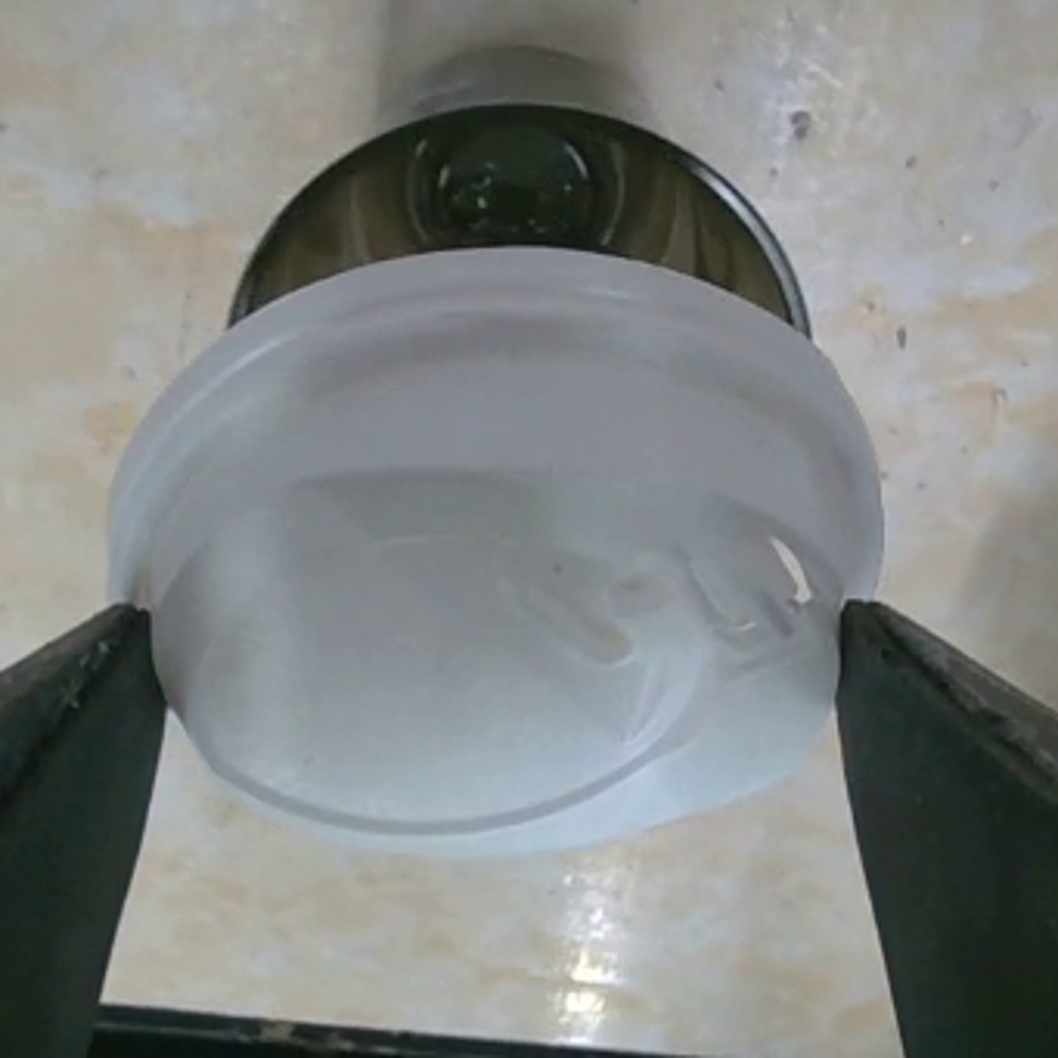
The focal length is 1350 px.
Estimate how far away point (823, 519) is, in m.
0.14
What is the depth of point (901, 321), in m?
0.30
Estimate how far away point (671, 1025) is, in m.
0.43
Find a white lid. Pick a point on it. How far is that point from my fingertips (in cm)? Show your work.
Where the fingertips would meet: at (498, 626), depth ≈ 14.9 cm
White lid: at (501, 476), depth ≈ 12.5 cm
Forward = object depth − fingertip depth = 12.5 − 14.9 = -2.4 cm
Right of the fingertips ≈ 0.1 cm
Down from the fingertips ≈ -1.7 cm
Straight-line distance = √(forward² + right² + down²) = √((-2.4)² + 0.1² + (-1.7)²) = 2.9 cm
